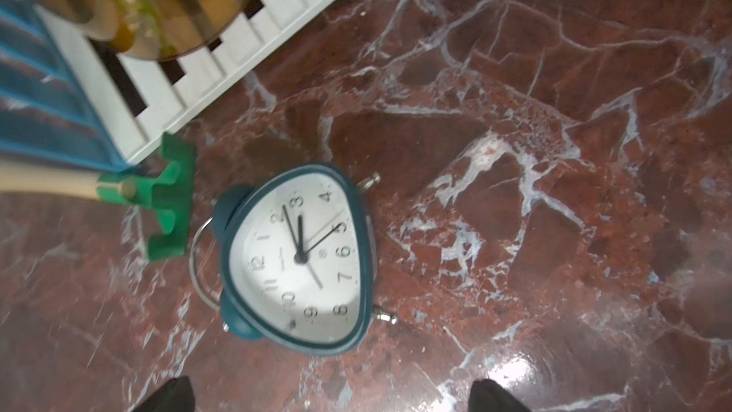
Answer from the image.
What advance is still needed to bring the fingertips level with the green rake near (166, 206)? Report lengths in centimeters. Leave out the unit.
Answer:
10.5
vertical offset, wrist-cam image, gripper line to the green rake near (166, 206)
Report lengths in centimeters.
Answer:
up by 1.5
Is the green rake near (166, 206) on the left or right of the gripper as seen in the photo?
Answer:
left
